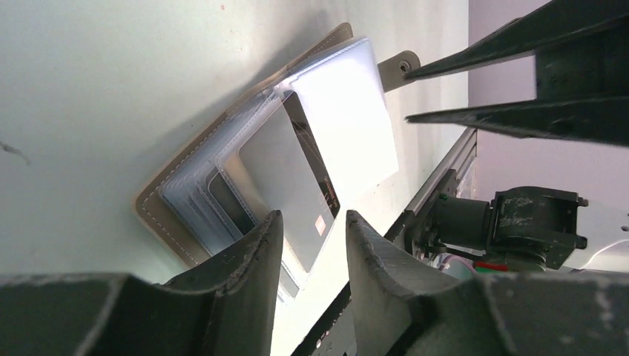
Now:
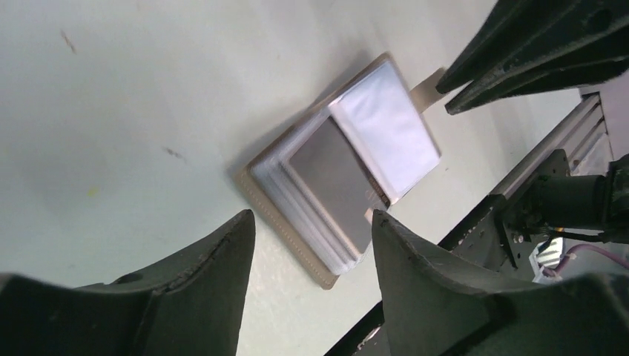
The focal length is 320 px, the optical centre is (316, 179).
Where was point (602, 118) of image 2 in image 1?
[475, 143]
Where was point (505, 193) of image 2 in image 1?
[415, 209]
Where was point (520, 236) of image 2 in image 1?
[422, 253]
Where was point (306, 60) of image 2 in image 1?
[260, 7]
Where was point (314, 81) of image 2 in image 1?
[265, 43]
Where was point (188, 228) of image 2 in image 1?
hidden
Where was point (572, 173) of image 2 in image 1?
[455, 191]
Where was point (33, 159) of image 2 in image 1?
out of view
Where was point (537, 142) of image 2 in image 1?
[440, 160]
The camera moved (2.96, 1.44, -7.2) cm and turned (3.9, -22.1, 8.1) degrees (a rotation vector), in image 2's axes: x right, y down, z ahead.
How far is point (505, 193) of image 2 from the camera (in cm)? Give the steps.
In image 1: (415, 209)
Lens distortion: small
Without the rotation = (415, 209) rotated by (-3.9, 22.1, -8.1) degrees = (585, 213)
Disparity in x = 585 − 505 = 80 px
Pixels from centre = 585 − 316 = 269 px
Depth = (focal length × move right − pixels from centre × move ahead) / disparity = (320 × 2.96 − 269 × (-7.2)) / 80 = (947.2 − (-1936.8)) / 80 = 2884 / 80 = 36.0 cm
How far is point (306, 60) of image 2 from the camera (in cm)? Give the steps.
In image 1: (260, 7)
Lens distortion: small
Without the rotation = (260, 7) rotated by (-3.9, 22.1, -8.1) degrees = (363, 36)
Disparity in x = 363 − 306 = 57 px
Pixels from centre = 363 − 316 = 47 px
Depth = (focal length × move right − pixels from centre × move ahead) / disparity = (320 × 2.96 − 47 × (-7.2)) / 57 = (947.2 − (-338.4)) / 57 = 1285.6 / 57 = 22.6 cm
